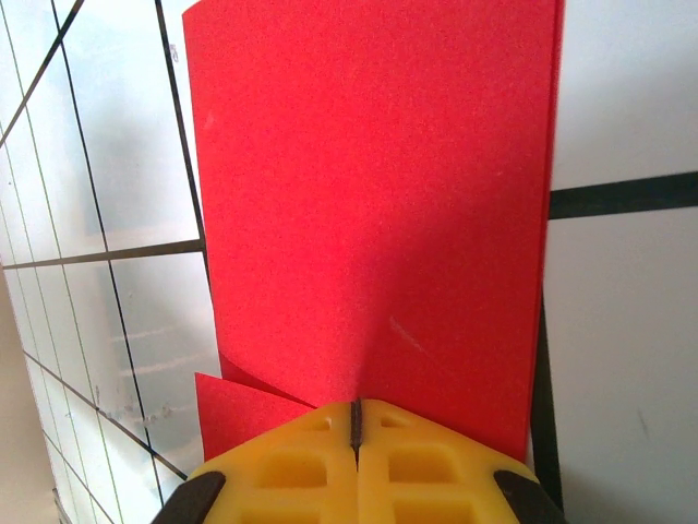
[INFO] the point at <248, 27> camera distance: 9.8 cm
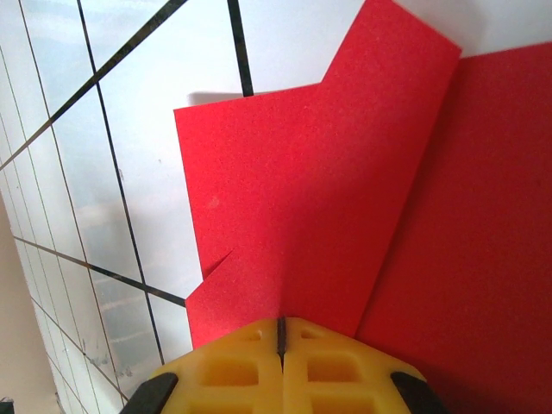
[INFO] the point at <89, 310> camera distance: 26.6 cm
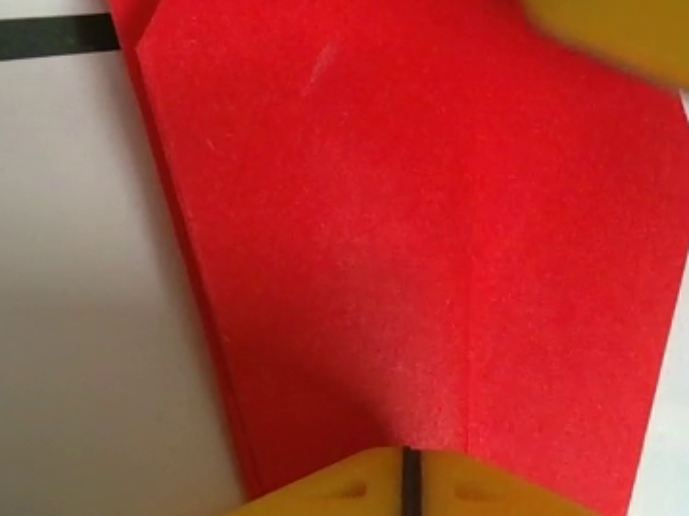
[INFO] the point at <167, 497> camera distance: 8.4 cm
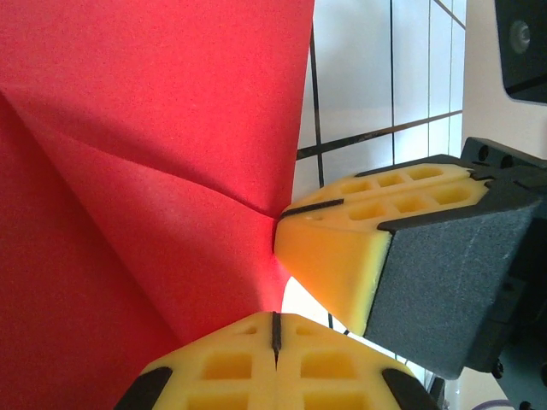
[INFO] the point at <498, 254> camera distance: 8.5 cm
